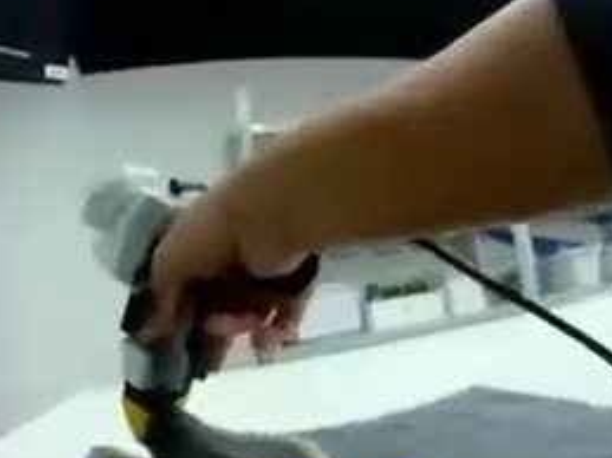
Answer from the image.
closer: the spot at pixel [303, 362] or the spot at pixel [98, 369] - the spot at pixel [303, 362]
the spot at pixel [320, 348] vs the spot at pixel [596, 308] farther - the spot at pixel [320, 348]
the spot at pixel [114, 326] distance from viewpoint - 269.0 centimeters
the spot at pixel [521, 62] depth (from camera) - 17.1 centimeters
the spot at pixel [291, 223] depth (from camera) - 24.7 centimeters
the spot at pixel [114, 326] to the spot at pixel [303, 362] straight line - 188.6 centimeters
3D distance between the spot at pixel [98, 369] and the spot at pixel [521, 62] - 286.9 centimeters
